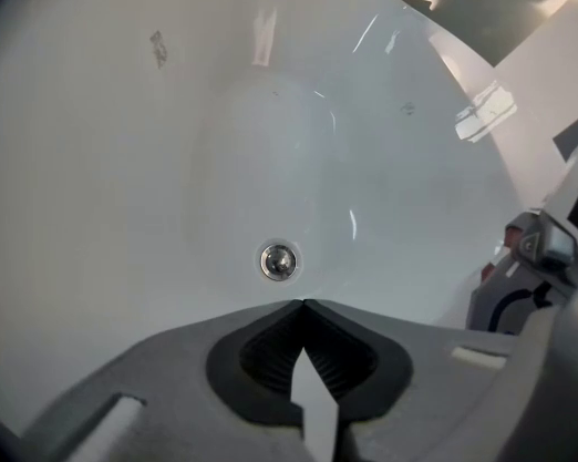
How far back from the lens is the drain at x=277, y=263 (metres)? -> 0.228 m
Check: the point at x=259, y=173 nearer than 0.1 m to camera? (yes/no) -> no
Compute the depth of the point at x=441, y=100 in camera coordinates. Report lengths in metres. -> 0.177 m
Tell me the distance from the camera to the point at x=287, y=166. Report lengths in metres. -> 0.229 m
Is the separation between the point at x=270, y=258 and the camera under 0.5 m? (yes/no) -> yes
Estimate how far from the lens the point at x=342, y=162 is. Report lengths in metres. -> 0.230 m
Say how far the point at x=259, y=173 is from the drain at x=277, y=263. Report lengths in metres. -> 0.127 m
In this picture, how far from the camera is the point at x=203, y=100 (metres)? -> 0.216 m
